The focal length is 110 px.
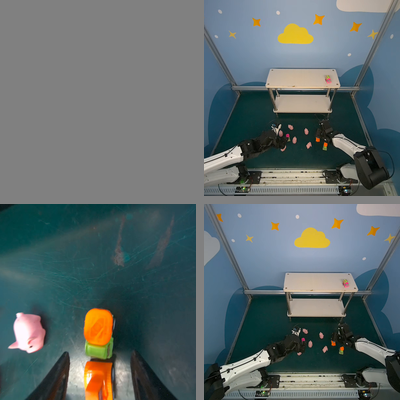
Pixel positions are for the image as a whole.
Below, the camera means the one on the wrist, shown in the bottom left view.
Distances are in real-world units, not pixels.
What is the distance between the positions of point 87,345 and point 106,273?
3.03 inches

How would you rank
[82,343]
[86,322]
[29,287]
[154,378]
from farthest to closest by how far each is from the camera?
[29,287] > [82,343] > [86,322] > [154,378]

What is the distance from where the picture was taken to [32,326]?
13.6 centimetres

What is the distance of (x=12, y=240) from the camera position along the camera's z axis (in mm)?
175

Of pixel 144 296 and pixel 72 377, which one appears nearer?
pixel 144 296

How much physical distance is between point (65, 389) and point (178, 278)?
139mm

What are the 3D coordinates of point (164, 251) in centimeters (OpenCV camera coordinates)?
(7.1, -5.0, 11.4)

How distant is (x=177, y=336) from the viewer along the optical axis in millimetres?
112

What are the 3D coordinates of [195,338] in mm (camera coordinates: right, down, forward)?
(93, 32, 108)

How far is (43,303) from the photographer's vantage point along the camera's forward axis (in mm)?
156

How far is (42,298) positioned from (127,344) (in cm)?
12.7

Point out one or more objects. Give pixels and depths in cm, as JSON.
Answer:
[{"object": "orange vehicle", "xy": [98, 380], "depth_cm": 10.4}, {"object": "orange drum", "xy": [98, 333], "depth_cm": 9.9}]

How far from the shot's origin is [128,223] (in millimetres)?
124

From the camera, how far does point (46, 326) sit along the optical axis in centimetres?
15.4

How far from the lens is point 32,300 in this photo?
16.1 cm

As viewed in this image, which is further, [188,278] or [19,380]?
[19,380]

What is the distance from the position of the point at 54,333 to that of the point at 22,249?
0.133 m

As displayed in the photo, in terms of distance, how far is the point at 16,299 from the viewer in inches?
6.69
